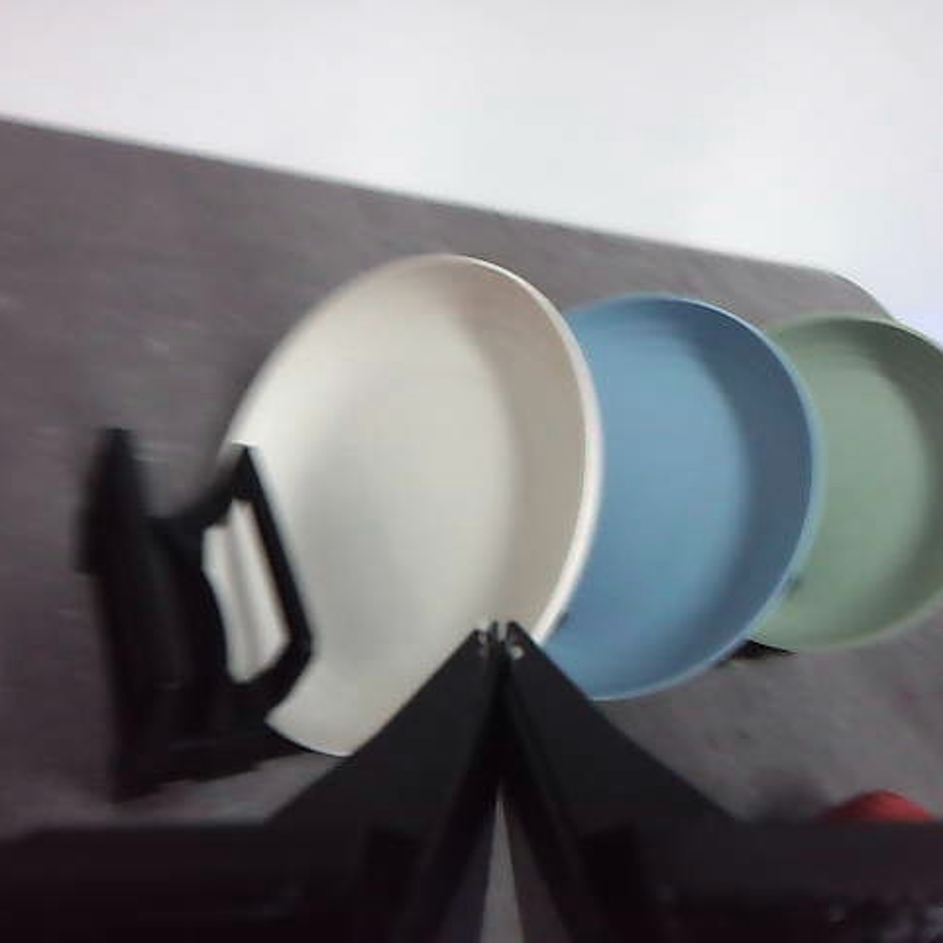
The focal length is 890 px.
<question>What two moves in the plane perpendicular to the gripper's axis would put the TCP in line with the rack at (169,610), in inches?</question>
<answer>It's 4.6 inches left and 3.4 inches down in the gripper's frame.</answer>
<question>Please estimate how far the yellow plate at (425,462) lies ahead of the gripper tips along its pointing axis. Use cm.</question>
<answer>Looks like 24.7 centimetres.</answer>
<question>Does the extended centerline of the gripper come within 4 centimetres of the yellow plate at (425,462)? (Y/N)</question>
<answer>N</answer>
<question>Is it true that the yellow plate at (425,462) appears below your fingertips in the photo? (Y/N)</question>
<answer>N.</answer>
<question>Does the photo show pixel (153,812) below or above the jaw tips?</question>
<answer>In the photo, pixel (153,812) is below the jaw tips.</answer>
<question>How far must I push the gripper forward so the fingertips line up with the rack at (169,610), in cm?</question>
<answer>The rack at (169,610): 16.9 centimetres.</answer>
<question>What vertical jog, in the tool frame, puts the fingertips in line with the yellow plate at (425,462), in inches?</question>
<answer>Go 2.3 inches down.</answer>
